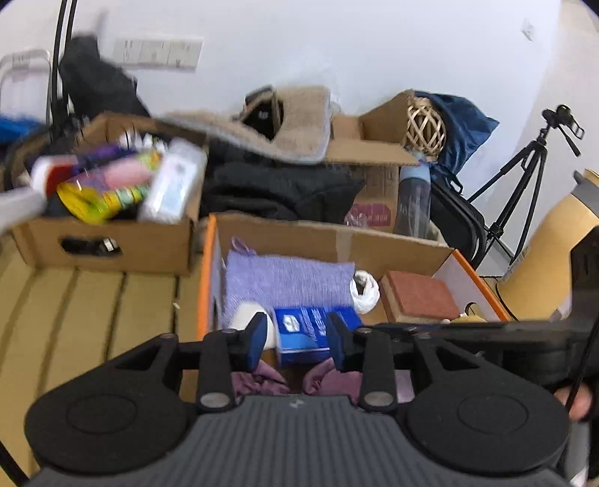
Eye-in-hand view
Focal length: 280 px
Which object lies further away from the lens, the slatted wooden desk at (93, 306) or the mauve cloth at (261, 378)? Farther: the slatted wooden desk
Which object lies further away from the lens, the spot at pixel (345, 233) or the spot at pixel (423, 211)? Farther: the spot at pixel (423, 211)
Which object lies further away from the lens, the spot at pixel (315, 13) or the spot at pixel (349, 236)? Farther: the spot at pixel (315, 13)
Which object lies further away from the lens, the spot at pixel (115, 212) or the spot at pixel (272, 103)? Farther: the spot at pixel (272, 103)
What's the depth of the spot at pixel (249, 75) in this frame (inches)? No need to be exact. Roughly 26 inches from the viewpoint.
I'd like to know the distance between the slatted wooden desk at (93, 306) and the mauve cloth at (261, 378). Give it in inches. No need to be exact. The distance is about 7 inches.
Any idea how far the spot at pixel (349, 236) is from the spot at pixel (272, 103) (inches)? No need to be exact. About 14 inches apart.
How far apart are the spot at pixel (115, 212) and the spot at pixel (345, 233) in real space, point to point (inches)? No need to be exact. Around 9 inches, point to point.
